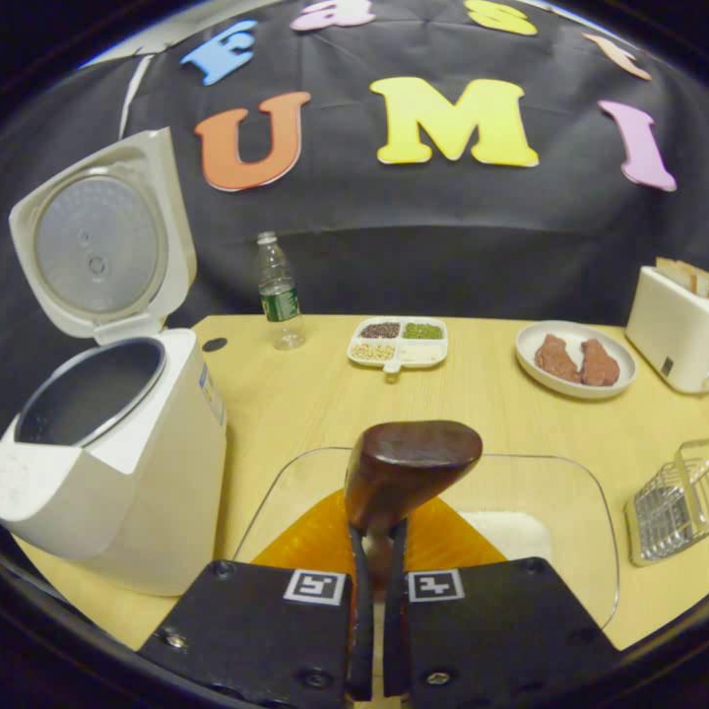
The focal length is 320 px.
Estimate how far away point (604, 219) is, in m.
0.508
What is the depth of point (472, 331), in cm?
56.1
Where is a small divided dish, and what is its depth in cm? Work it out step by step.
Pixel: (388, 351)
Edges: (348, 344), (447, 344)
Size in pixels = 447 − 348 = 99 px
Actual size ≈ 16.6 cm
Depth = focal length × actual size / size in pixels = 320 × 16.6 / 99 = 53.7 cm
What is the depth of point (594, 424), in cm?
31.6
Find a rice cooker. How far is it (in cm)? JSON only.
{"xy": [125, 469], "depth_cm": 12.8}
